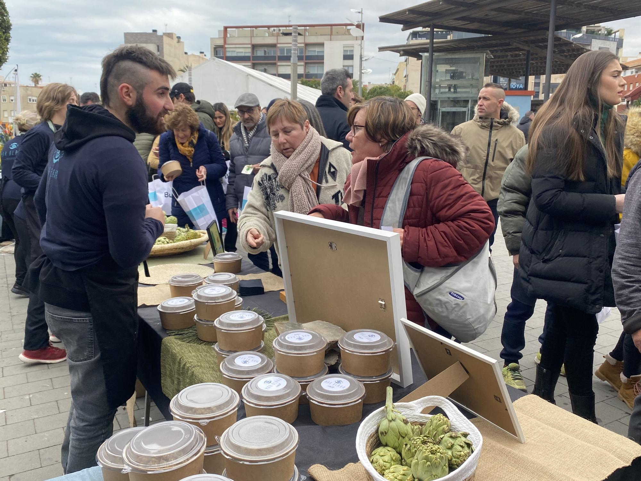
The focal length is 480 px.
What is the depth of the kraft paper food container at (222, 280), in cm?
216.8
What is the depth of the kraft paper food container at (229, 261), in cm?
272.9
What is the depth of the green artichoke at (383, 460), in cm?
98.1
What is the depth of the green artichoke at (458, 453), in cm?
96.4
